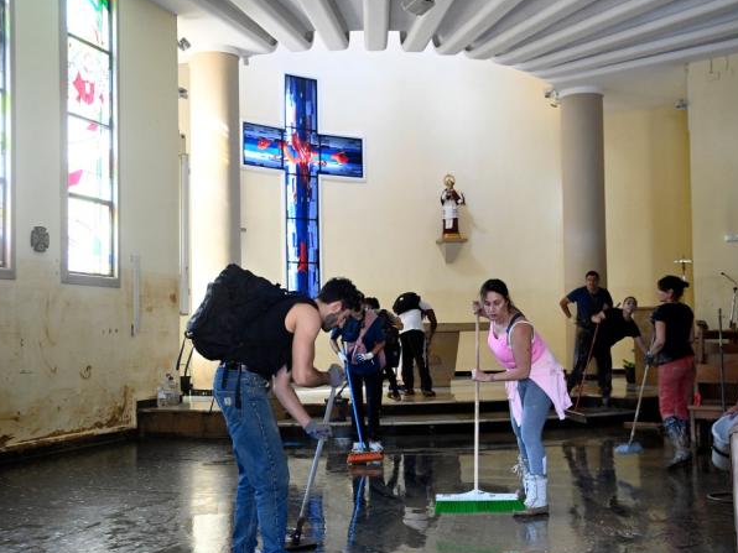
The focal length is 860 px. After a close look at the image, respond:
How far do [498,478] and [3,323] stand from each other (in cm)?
484

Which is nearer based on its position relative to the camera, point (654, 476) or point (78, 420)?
point (654, 476)

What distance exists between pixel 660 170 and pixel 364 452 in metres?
11.3

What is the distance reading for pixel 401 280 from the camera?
16415mm

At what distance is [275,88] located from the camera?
51.1ft

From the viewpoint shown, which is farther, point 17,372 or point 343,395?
point 343,395

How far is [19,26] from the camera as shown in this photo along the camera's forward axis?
854 centimetres

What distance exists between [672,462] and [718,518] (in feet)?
6.53

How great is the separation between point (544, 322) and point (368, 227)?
3938 millimetres

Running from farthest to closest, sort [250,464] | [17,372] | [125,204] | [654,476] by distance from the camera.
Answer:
[125,204], [17,372], [654,476], [250,464]

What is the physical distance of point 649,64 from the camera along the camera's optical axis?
1338 cm

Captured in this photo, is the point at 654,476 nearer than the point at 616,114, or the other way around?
the point at 654,476

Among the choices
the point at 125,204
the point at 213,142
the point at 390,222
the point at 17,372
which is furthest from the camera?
the point at 390,222

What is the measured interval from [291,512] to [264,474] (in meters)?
1.82

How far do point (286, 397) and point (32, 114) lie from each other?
611 cm

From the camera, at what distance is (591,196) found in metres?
15.1

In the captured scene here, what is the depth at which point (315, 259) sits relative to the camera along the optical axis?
51.8 ft

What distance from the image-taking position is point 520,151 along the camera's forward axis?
56.4 ft

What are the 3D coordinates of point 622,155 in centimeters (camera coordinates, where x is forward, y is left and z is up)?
(1724, -496, 238)

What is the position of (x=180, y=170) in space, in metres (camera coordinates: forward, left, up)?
(13.29, 2.94, 1.66)

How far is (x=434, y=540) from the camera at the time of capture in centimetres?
477

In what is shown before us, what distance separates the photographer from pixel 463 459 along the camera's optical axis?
26.0ft

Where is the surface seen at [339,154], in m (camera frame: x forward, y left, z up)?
(16.17, 0.55, 2.29)
